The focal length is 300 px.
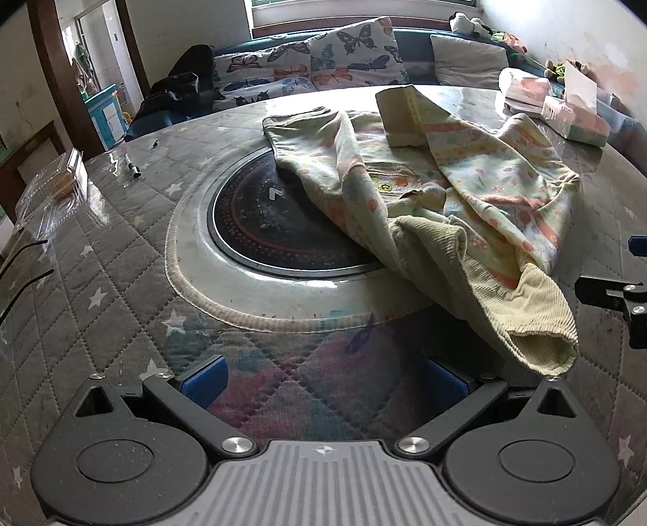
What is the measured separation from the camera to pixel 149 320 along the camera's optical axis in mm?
199

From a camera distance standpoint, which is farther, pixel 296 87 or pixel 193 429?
pixel 296 87

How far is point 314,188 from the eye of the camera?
259 mm

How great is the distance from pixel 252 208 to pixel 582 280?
280 mm

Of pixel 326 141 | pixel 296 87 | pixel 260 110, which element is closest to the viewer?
pixel 326 141

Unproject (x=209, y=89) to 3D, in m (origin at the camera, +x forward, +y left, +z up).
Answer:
(1.545, 0.695, 1.078)

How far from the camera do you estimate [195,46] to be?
139.0cm

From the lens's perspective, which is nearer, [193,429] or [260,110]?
[193,429]

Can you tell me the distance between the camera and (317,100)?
0.48m

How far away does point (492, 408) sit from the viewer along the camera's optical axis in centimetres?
7.4

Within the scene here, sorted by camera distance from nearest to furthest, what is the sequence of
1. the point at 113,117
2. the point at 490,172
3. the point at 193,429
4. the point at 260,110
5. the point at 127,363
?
the point at 193,429 < the point at 127,363 < the point at 490,172 < the point at 260,110 < the point at 113,117

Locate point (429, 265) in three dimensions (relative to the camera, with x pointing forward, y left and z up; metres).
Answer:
(0.158, -0.058, -0.001)

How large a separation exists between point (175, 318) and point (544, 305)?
0.762 ft

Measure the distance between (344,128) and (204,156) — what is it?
0.678 ft

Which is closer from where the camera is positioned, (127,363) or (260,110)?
(127,363)

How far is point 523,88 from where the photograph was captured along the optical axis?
1.527 ft

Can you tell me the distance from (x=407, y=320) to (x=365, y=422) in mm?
70

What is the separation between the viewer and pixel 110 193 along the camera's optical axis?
359 mm

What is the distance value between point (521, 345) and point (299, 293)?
0.467 feet

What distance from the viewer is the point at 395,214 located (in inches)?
9.42

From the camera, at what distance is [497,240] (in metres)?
0.21

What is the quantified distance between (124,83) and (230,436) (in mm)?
4460

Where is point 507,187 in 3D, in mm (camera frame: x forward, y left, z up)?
(237, -169, 73)
